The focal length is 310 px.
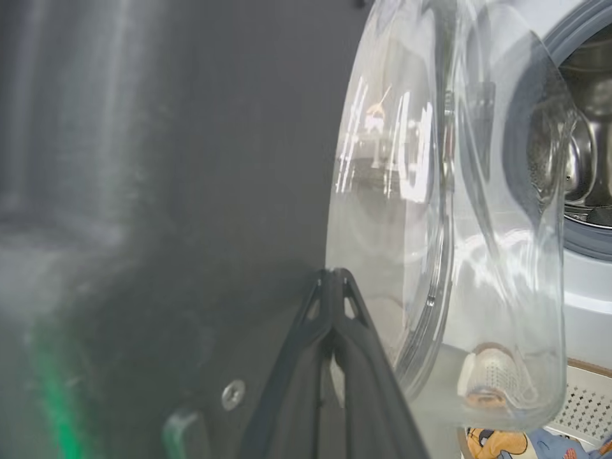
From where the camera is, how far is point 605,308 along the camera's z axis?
38.3 cm

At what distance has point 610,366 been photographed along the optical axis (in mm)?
410

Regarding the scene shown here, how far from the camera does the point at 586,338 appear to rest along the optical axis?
0.414 m

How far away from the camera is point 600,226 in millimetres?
360

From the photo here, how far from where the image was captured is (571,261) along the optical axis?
0.392 metres

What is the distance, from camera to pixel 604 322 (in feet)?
1.282

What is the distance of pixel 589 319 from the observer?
0.400 m

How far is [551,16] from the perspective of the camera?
0.275 metres
